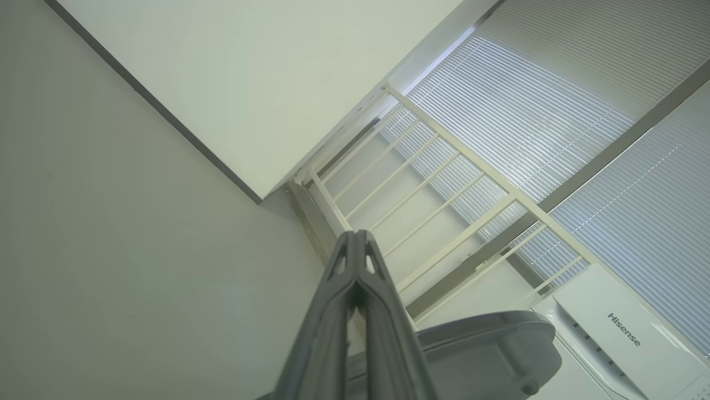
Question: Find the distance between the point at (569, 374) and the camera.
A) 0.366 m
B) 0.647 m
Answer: A

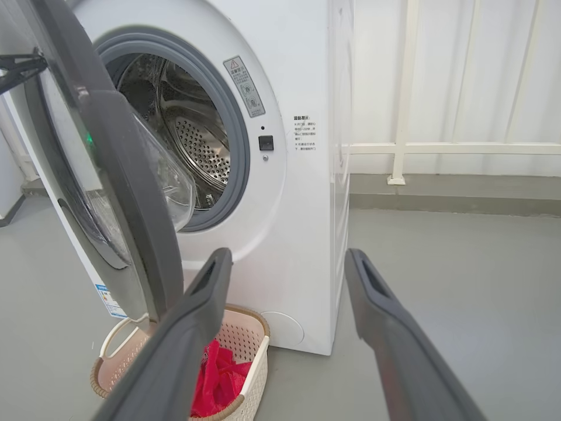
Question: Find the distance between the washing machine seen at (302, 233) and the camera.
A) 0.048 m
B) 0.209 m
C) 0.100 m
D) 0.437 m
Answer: D

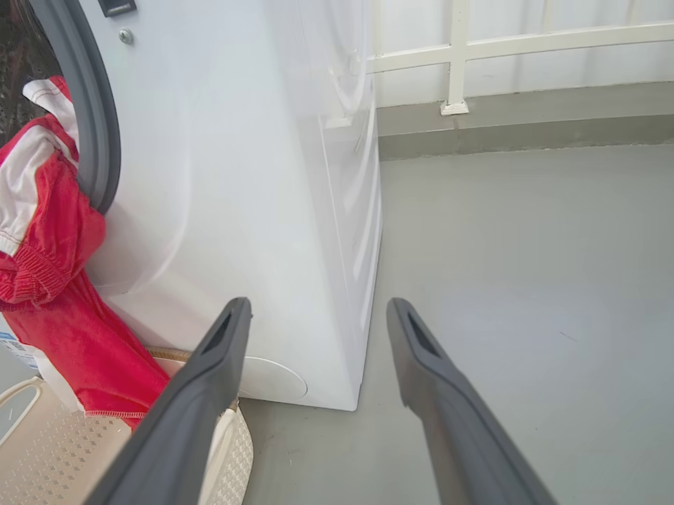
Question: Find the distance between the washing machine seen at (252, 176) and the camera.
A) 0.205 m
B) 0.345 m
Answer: A

